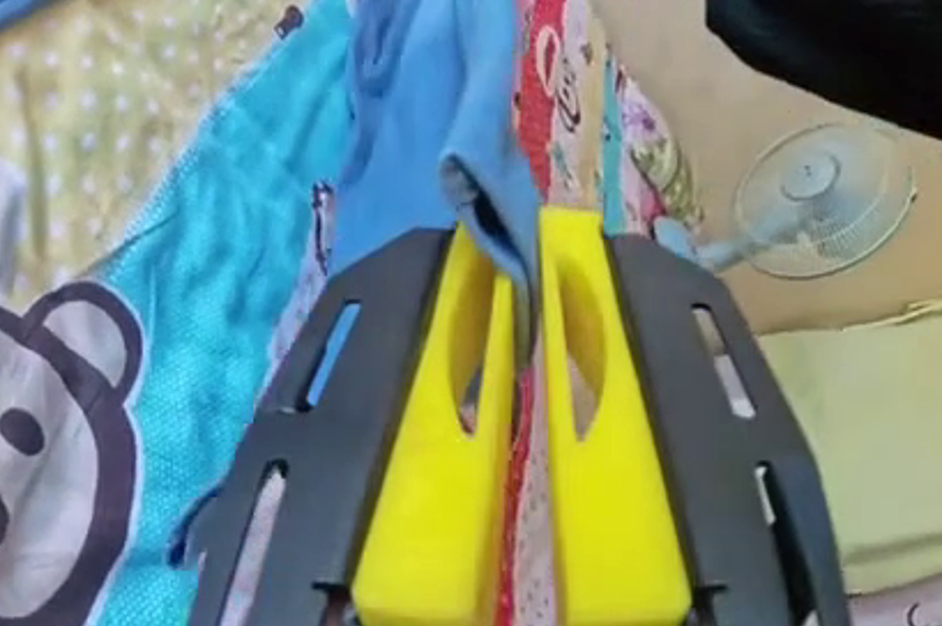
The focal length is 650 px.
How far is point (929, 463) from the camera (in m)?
1.868
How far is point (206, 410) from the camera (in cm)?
30.9
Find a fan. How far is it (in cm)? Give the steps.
Position in the image: (825, 199)
Edges: (776, 145), (827, 273)
Span in the image = √((827 - 776)² + (273 - 145)²) = 138 px
Physical span ≈ 32.4 cm
Distance = focal length × physical span / span in the image = 650 × 32.4 / 138 = 152.6 cm
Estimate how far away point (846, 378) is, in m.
2.143
